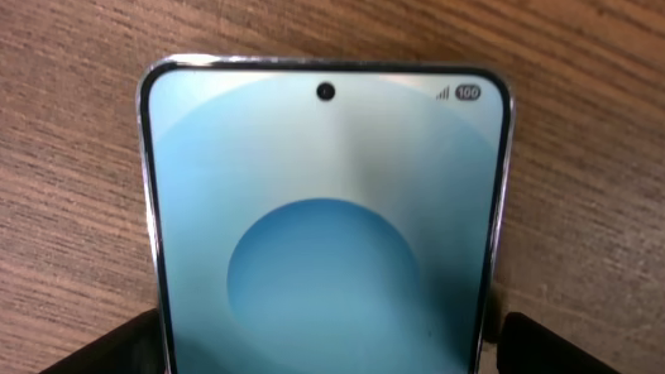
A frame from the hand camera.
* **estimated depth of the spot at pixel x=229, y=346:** 9 centimetres.
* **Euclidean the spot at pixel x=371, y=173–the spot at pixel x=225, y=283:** 4 centimetres.
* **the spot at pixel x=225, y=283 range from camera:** 8 centimetres.
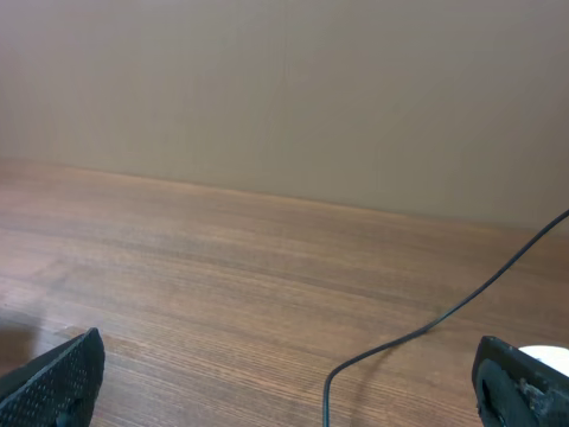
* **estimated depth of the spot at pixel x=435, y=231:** 55 centimetres.
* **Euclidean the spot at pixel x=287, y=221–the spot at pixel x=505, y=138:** 33 centimetres.
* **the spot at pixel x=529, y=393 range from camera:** 7 centimetres.
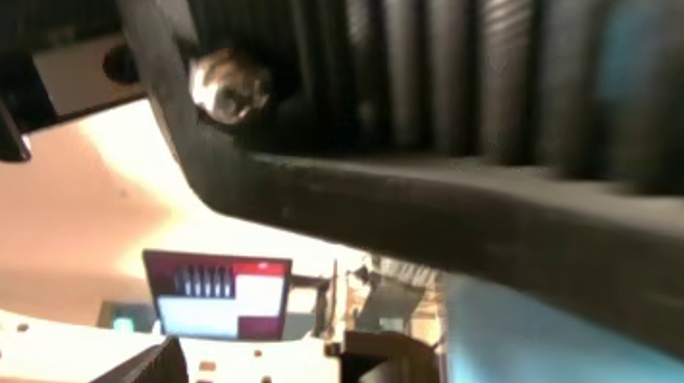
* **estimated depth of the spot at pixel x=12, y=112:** 8 centimetres.
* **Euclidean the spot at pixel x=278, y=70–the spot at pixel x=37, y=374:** 30 centimetres.
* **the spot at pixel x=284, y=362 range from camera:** 35 centimetres.
